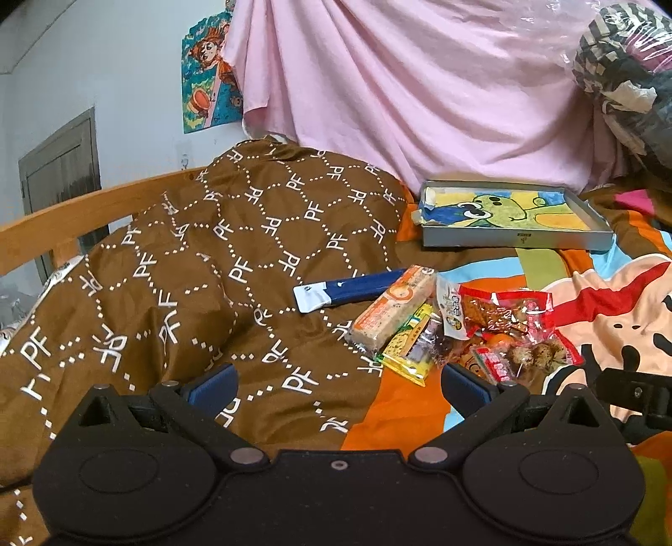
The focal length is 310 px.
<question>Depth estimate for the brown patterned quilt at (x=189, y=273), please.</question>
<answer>291 mm.</answer>
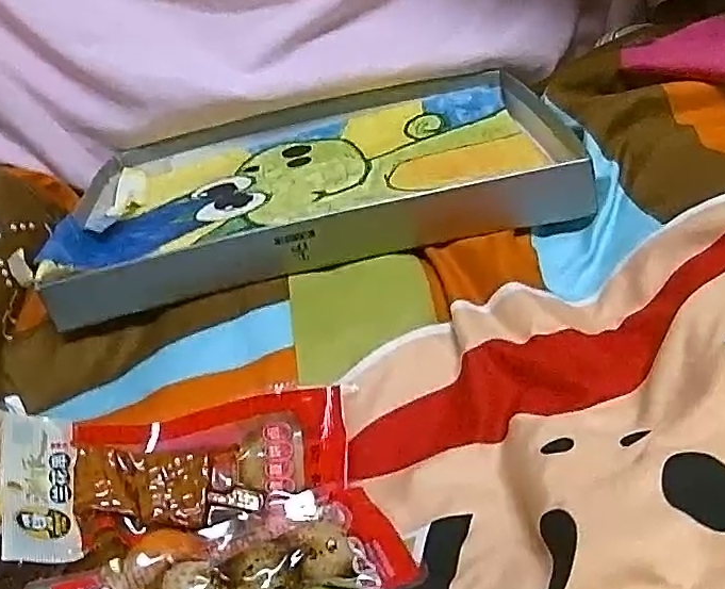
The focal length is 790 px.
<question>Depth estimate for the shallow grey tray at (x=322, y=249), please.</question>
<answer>467 mm.</answer>
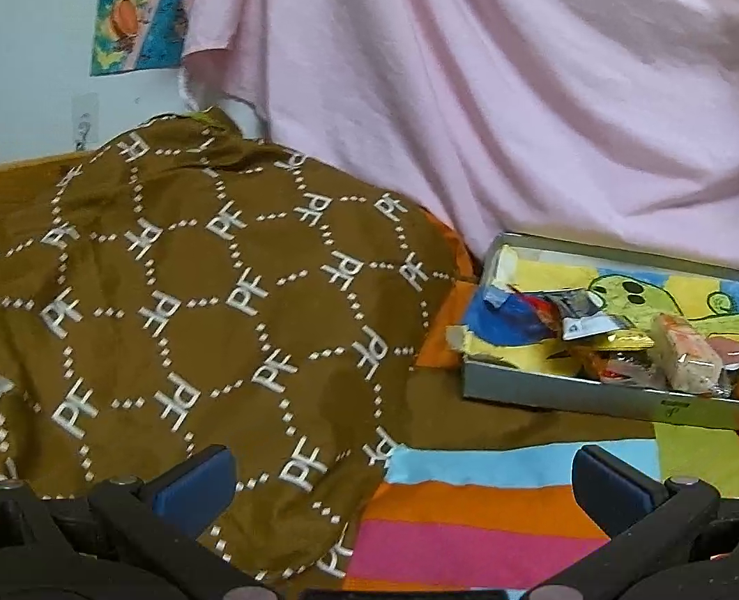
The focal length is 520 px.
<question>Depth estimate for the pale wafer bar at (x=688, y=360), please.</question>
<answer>324 mm.</answer>
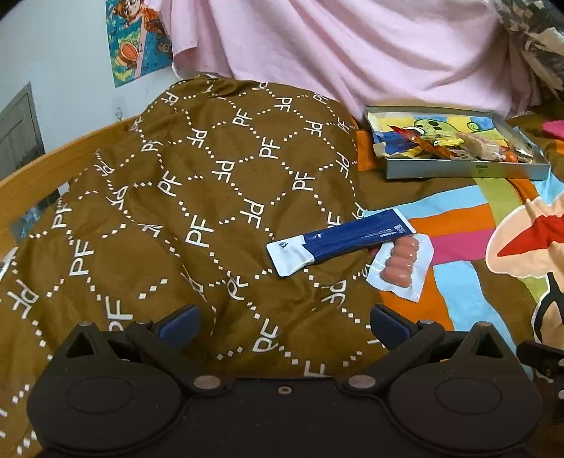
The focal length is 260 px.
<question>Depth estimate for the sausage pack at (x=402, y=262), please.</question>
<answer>276 mm.</answer>
